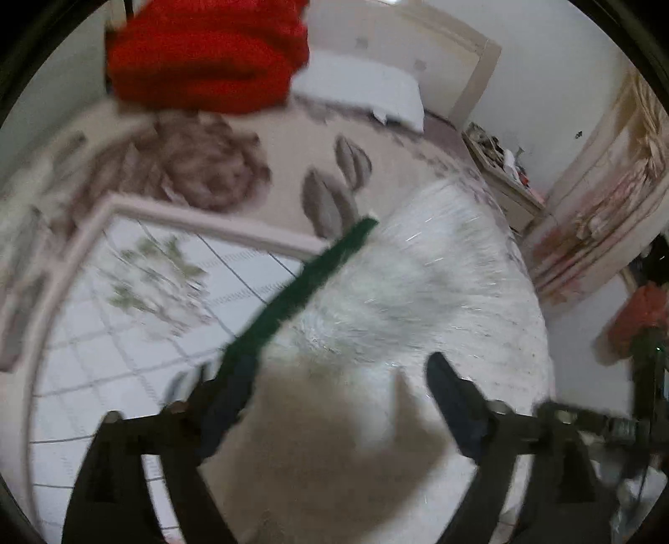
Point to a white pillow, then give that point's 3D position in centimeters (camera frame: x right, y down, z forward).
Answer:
(360, 92), at (8.4, -69.3, 73.5)

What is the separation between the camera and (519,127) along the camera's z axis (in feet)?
3.047

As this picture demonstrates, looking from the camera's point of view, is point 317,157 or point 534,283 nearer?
point 317,157

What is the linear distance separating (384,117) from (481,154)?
0.564 m

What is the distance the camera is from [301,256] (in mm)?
377

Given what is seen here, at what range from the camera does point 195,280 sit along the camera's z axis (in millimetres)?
304

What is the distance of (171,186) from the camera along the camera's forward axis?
1.237ft

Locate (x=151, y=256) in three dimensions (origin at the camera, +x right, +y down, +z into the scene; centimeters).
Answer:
(-26.8, -4.0, 29.7)

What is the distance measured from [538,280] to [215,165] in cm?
141.8

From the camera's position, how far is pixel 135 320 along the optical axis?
24.5 centimetres

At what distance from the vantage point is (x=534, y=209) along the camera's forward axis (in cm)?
98.8

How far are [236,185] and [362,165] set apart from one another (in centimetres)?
31.5

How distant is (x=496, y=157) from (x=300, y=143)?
3.286 ft

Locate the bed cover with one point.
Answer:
(425, 293)

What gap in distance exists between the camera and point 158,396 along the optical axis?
8.35 inches

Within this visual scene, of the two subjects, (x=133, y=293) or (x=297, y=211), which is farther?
(x=297, y=211)

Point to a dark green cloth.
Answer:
[301,293]

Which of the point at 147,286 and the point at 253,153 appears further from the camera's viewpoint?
the point at 253,153

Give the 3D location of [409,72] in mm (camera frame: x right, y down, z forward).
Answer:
(319, -925, 800)

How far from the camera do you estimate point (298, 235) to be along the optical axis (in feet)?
1.302

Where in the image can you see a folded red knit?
(205, 55)

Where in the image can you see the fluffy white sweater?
[402,301]
